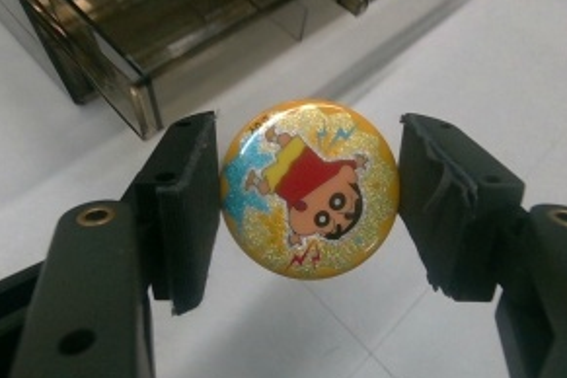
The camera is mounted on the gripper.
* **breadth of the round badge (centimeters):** 4
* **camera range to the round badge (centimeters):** 10
